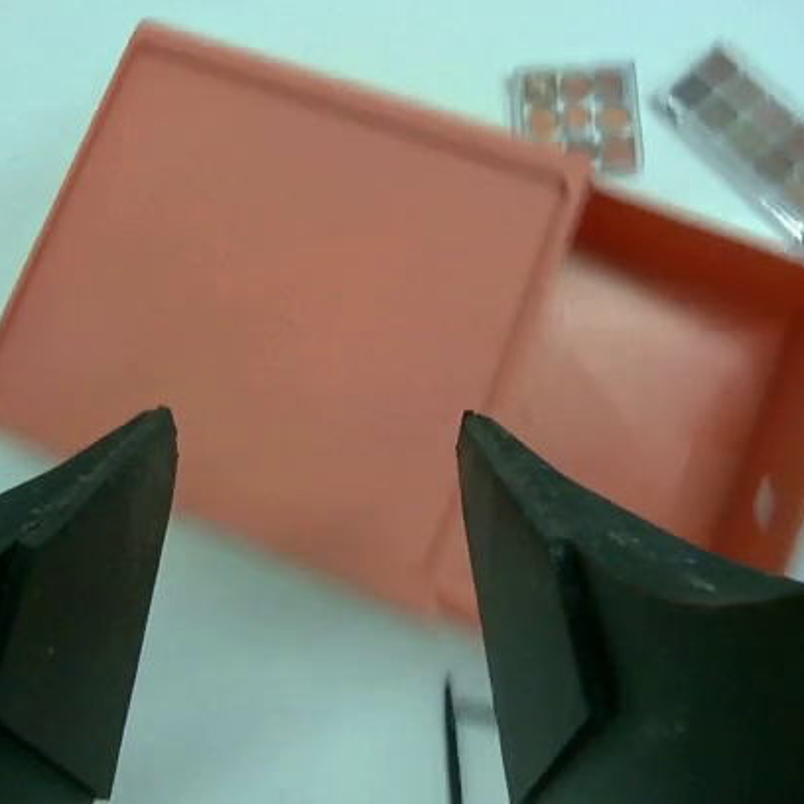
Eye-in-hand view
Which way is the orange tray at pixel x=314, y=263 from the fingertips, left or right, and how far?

left: 0.7 cm

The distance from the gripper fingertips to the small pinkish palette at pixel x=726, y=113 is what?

40.2 cm

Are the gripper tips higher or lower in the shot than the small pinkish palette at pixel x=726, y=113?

lower

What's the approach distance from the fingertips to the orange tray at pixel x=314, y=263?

14.0 cm

